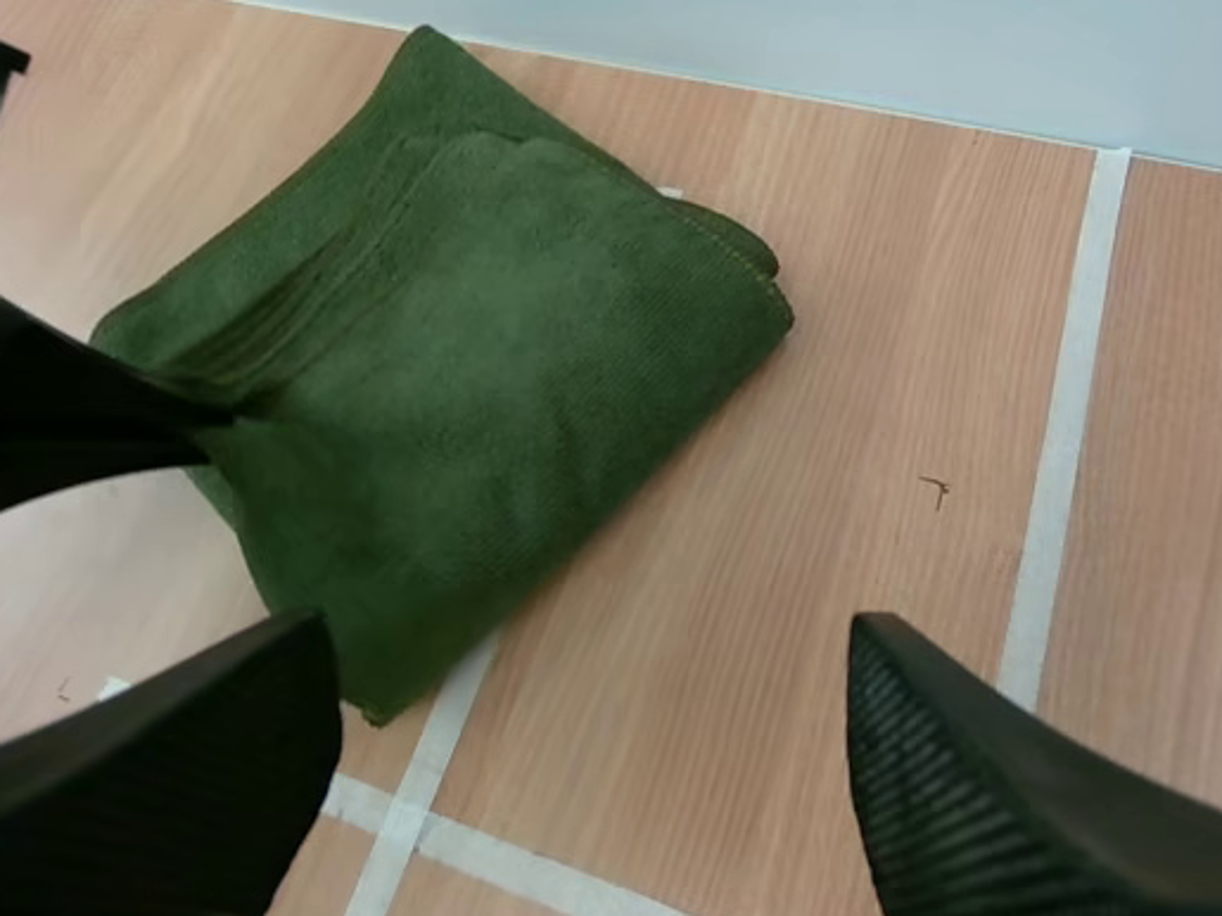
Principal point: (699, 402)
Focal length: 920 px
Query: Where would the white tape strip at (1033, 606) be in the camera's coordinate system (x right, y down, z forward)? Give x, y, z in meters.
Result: (0.104, 0.064, 0.285)
